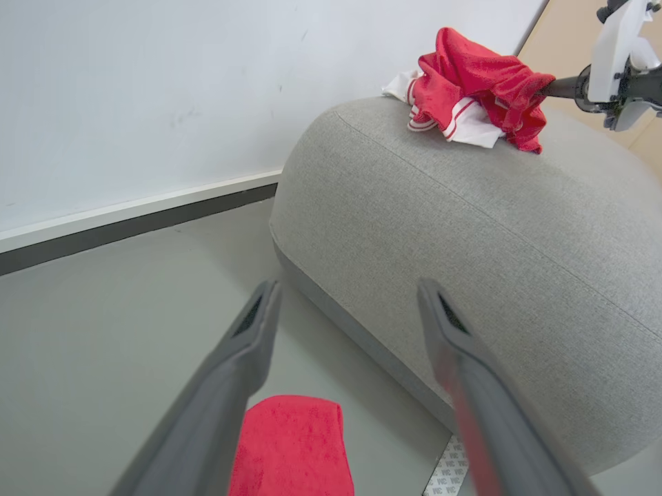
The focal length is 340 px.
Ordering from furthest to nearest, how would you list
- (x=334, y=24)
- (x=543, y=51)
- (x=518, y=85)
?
(x=543, y=51), (x=334, y=24), (x=518, y=85)

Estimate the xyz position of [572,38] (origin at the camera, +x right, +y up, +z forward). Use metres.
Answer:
(0.885, 0.770, 1.198)

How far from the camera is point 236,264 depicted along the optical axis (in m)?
0.640

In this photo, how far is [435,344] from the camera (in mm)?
88

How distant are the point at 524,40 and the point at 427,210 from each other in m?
1.399

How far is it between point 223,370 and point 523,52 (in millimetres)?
1665

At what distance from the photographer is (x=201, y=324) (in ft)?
1.710

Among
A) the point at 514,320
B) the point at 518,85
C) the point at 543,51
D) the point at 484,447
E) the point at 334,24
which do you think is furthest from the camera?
the point at 543,51

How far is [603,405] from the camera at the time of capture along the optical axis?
0.307 meters

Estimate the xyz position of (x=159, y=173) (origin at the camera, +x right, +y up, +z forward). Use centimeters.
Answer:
(-29.1, 12.6, 58.2)

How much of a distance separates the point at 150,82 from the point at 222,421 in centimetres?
54.5

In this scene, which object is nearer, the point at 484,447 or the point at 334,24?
the point at 484,447

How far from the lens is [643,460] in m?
0.566

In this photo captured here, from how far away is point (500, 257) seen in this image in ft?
1.127

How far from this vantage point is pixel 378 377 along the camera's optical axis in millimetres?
541

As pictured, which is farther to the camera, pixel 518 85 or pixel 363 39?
pixel 363 39

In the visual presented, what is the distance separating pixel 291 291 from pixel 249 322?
53.9cm

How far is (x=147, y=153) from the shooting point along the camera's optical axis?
0.543m

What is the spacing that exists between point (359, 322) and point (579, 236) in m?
0.286

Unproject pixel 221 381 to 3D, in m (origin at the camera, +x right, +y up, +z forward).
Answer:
(-0.023, -0.029, 0.071)

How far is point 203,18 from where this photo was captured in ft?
1.573

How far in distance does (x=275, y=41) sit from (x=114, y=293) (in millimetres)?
489

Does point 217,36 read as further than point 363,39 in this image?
No
